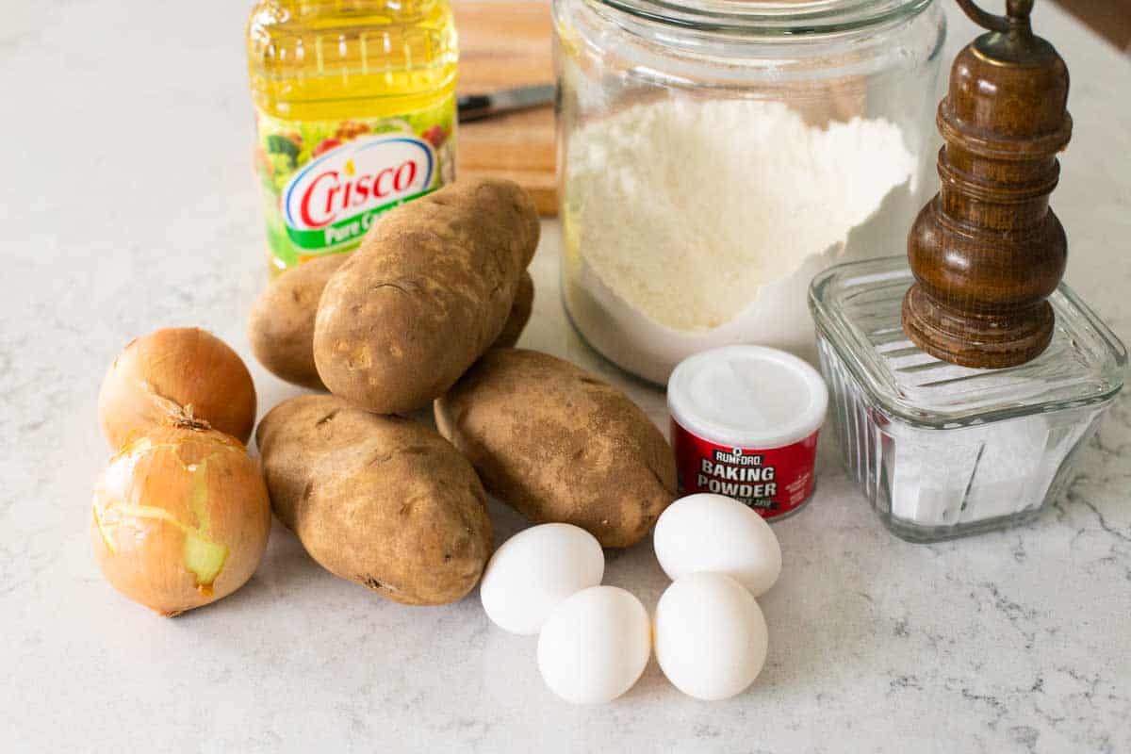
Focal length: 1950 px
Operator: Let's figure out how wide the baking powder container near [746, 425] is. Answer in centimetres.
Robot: 7.6 centimetres.
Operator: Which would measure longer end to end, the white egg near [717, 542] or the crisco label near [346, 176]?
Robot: The crisco label.
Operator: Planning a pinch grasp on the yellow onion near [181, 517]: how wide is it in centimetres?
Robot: 7.9 centimetres.
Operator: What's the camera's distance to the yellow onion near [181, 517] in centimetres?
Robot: 82.4 centimetres.
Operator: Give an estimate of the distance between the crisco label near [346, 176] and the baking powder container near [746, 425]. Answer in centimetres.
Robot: 25.0 centimetres.
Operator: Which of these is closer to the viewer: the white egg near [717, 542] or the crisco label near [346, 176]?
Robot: The white egg.
